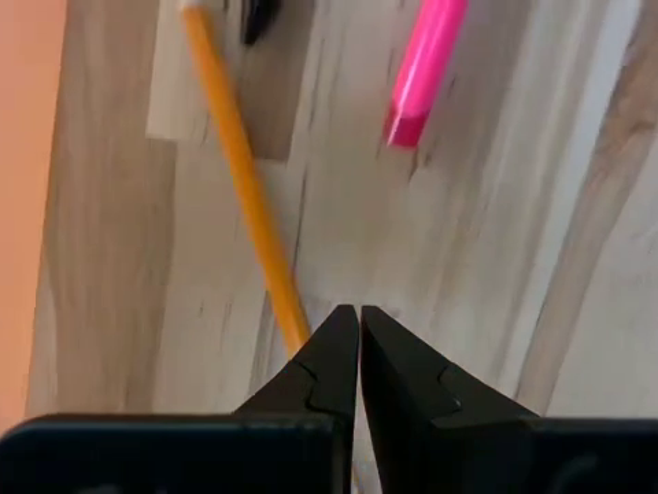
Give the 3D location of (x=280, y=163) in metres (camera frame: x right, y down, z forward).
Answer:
(-0.015, -0.025, 0.136)

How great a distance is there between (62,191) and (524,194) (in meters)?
0.145

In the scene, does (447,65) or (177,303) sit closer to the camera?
(447,65)

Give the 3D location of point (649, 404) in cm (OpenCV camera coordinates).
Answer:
(10.9, 5.3, 15.0)

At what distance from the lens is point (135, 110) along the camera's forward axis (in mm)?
134

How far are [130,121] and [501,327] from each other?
0.440ft

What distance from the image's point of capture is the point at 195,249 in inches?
5.64

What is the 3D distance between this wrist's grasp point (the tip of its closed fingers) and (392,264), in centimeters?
3.7

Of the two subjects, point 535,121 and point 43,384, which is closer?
point 535,121

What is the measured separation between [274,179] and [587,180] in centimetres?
9.4

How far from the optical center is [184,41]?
12.9cm

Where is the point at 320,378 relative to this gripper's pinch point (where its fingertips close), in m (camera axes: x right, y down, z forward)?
(-0.010, 0.000, -0.041)

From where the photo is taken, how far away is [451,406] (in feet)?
0.198

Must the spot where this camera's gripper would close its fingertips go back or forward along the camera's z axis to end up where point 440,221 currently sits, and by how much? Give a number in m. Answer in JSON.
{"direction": "forward", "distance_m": 0.029}

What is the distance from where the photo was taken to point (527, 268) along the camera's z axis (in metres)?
0.140

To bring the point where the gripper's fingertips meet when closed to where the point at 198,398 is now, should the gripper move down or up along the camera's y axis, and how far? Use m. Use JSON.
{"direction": "down", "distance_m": 0.034}

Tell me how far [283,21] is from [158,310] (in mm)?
99

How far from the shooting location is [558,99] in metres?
0.128

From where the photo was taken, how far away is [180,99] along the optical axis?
0.132 metres

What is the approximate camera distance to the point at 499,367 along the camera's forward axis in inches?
5.87

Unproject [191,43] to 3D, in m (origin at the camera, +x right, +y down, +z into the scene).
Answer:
(-0.040, -0.059, 0.127)

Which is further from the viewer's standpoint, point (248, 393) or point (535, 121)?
point (248, 393)

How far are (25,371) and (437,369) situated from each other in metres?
0.155

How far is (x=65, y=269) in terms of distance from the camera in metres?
0.147

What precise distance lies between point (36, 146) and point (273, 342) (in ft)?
0.322
